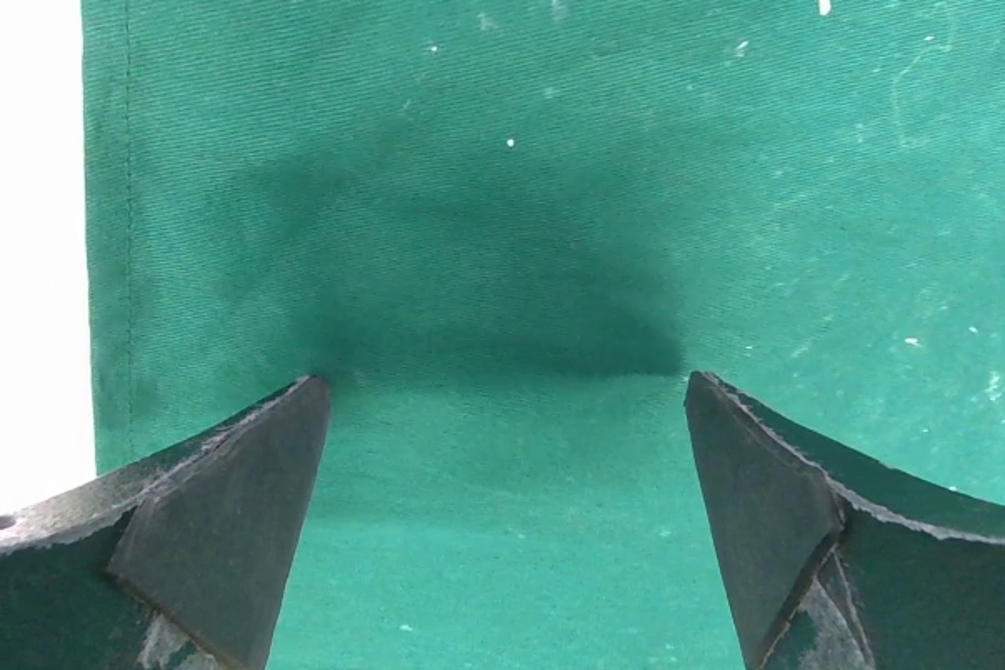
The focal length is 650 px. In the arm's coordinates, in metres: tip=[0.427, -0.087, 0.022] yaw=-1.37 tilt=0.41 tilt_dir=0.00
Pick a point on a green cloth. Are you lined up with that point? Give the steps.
Green cloth: pixel (502, 152)
Going straight down, the gripper lands at: (507, 371)
Error right in the picture: about 0.000 m
Error up in the picture: about 0.053 m
Picture right, in the arm's axes = (cos(yaw), sin(yaw)) = (cos(-1.37), sin(-1.37)) = (0.199, -0.980)
Picture up, in the arm's axes = (-sin(yaw), cos(yaw)) = (0.980, 0.199)
Move = error right * picture right + error up * picture up = 0.000 * (0.199, -0.980) + 0.053 * (0.980, 0.199) = (0.052, 0.011) m
Target = tip + move = (0.427, -0.087) + (0.052, 0.011) = (0.479, -0.076) m
Distance to move = sqrt(0.052^2 + 0.011^2) = 0.053 m
Lined up (within 0.02 m)? 0.053 >= 0.02, so no
